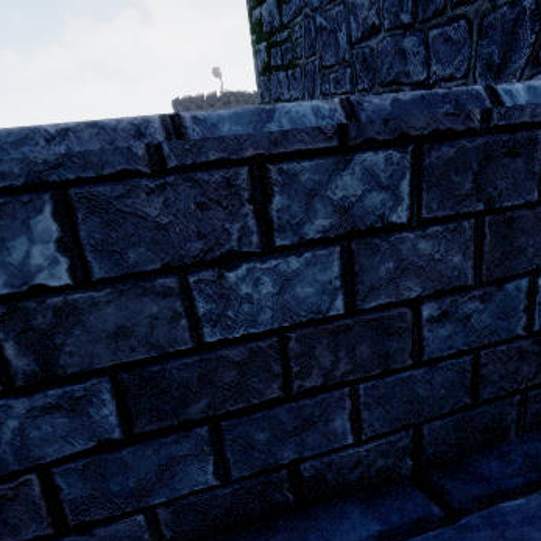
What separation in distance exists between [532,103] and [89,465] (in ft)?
4.37

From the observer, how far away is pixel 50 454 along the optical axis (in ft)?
3.49

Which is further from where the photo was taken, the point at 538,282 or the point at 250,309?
the point at 538,282

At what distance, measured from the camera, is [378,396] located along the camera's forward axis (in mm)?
1282

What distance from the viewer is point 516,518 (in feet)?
3.79

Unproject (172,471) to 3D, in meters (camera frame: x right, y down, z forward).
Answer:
(-0.23, 0.49, 1.15)

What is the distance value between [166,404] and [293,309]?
0.36 metres

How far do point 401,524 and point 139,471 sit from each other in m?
0.68

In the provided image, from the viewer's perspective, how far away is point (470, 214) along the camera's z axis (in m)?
1.24

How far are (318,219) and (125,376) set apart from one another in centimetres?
54

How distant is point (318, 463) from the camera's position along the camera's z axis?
1.27 meters

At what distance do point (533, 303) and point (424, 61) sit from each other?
3.56 metres

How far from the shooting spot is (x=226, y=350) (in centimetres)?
113

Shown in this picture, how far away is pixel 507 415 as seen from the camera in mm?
1438

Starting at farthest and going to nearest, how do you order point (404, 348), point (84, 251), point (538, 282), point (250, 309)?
point (538, 282), point (404, 348), point (250, 309), point (84, 251)

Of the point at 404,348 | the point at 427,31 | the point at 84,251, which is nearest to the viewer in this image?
the point at 84,251

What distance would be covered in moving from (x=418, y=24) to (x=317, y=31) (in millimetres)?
2204

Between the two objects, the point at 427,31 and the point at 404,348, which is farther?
the point at 427,31

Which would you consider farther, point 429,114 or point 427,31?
point 427,31

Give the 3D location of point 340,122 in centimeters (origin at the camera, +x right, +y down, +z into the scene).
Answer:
(15, -30, 111)

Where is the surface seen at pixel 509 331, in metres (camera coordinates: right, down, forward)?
(0.68, 0.18, 1.37)

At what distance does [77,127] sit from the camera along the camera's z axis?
3.30ft

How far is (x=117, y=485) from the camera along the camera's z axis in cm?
112
